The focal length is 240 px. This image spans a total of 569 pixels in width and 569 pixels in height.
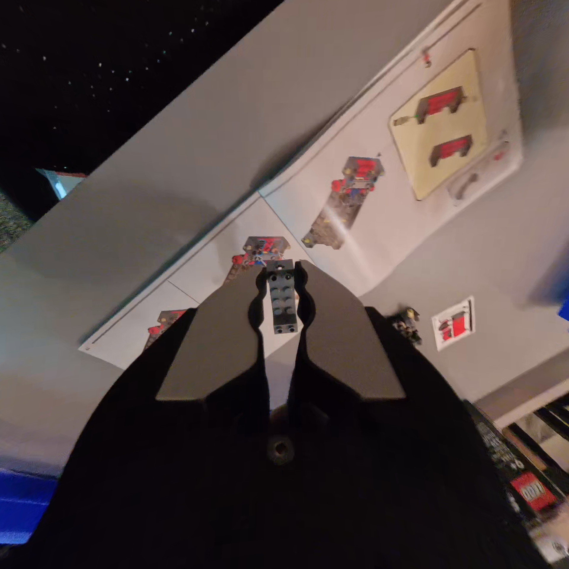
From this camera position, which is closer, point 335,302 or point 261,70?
point 335,302

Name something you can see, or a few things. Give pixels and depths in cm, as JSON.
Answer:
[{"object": "dark grey studded brick", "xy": [282, 300], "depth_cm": 14.6}, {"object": "instruction booklet", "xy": [400, 215], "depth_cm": 19.9}]

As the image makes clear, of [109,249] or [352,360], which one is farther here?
[109,249]

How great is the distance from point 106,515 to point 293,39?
0.653 feet

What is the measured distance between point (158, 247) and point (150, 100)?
8.5cm

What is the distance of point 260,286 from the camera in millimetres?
112

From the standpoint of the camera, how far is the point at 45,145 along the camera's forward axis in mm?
135

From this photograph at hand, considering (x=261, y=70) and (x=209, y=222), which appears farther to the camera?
(x=209, y=222)

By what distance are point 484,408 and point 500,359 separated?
142 mm

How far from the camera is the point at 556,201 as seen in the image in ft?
0.76

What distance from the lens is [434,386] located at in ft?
0.22

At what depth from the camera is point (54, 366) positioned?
19.3 cm

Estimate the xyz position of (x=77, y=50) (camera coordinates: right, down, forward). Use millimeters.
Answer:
(-99, -113, 115)

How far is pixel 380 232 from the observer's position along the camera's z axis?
0.662 feet

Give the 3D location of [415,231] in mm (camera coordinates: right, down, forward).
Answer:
(115, -46, 210)

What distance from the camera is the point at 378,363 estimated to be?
0.07 metres

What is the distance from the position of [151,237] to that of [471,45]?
24.1 centimetres

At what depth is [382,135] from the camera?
0.539 ft
